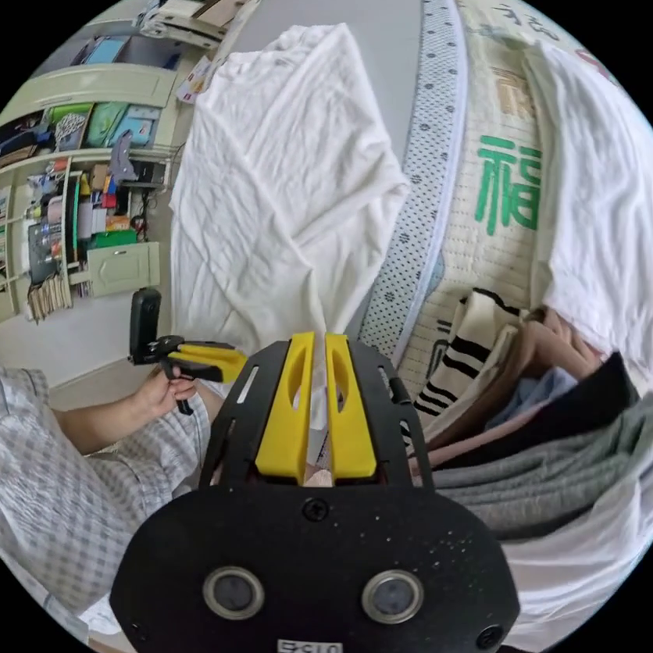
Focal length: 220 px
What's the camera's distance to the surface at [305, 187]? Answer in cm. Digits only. 20.9
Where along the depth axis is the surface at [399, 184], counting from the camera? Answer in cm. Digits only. 16.3
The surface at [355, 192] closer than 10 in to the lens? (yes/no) Yes.
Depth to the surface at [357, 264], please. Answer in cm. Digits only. 19.5
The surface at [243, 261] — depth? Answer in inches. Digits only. 10.5
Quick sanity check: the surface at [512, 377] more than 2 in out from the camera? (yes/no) Yes.
